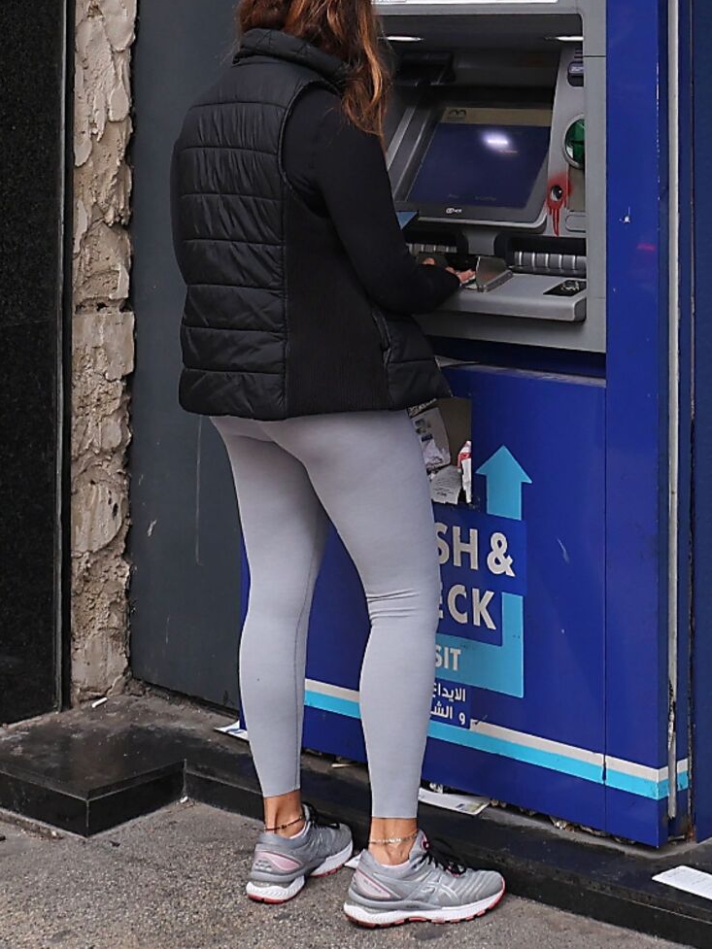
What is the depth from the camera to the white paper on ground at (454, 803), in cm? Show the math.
Opposite edges: (418, 796), (487, 808)
Actual span across the line of sight: about 13.7 cm
Span in pixels = sqrt((487 - 418)^2 + (808 - 796)^2) = 70 px
Focal length: about 3270 px
Depth = focal length * actual span / span in pixels = 3270 * 13.7 / 70 = 640.0 cm
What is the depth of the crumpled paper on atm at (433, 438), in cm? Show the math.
Opposite edges: (423, 407), (441, 468)
Actual span across the line of sight: about 12.4 cm
Span in pixels = sqrt((441 - 423)^2 + (468 - 407)^2) = 64 px
Depth = focal length * actual span / span in pixels = 3270 * 12.4 / 64 = 633.6 cm
